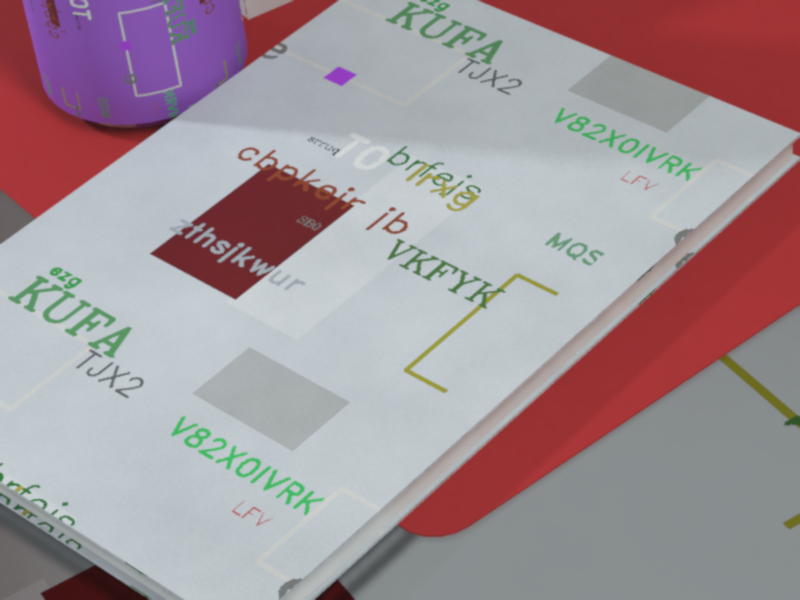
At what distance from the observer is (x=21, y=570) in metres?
0.629

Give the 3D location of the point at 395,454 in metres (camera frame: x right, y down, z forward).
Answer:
(-0.001, 0.040, 0.632)

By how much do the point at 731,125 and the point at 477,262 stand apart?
9.3 centimetres

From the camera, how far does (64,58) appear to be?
748 mm

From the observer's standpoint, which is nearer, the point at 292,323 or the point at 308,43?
the point at 292,323

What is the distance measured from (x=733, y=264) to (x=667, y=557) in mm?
112

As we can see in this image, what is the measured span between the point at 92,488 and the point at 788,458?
18.1cm

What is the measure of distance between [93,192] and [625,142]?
15.9 cm

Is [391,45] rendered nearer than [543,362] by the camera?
No

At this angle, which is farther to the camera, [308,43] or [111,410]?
[308,43]

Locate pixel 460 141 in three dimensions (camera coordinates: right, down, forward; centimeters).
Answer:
(1.8, -4.7, 72.8)

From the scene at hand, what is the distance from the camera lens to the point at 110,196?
2.377 ft

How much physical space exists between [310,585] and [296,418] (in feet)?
0.178

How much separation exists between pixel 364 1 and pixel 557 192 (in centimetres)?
12.0

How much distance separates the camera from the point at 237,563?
60.9 centimetres

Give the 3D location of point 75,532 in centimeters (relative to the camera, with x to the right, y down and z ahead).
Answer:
(-8.4, 6.0, 62.9)

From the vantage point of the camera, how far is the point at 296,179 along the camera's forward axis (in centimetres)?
72.2

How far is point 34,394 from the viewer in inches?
26.09

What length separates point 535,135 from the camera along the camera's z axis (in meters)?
0.726

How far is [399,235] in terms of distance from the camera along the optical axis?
69.8 centimetres

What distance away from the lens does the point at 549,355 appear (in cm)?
65.4
